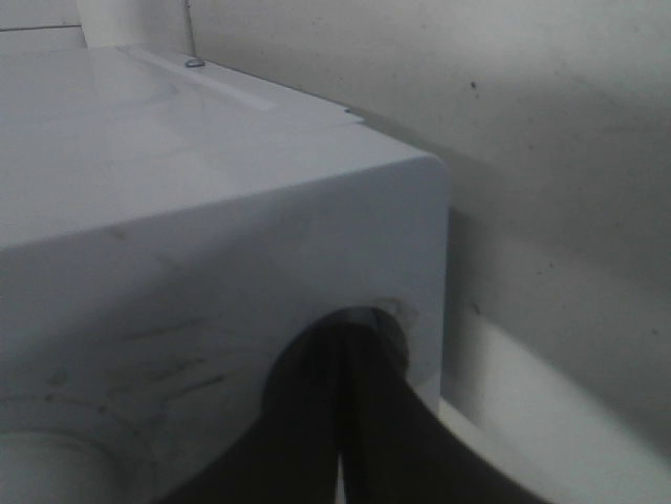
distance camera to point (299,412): 3.2 in
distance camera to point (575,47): 3.8 in
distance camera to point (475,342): 5.6 in
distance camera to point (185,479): 3.9 in
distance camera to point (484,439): 5.8 in
